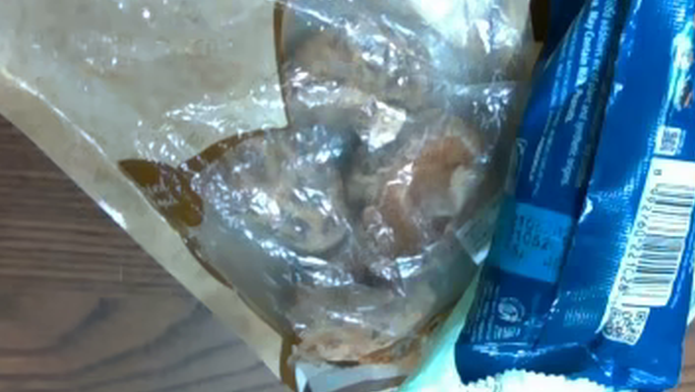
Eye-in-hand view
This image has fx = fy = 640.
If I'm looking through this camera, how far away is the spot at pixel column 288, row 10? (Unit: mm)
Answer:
about 153mm
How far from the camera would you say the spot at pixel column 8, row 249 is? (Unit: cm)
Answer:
about 21.8cm
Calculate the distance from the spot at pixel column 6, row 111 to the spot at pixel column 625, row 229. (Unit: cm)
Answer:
about 14.2cm
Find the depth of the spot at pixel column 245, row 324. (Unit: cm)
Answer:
about 20.1cm
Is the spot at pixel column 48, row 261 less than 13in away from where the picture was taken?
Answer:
yes
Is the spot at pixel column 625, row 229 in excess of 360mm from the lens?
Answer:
no
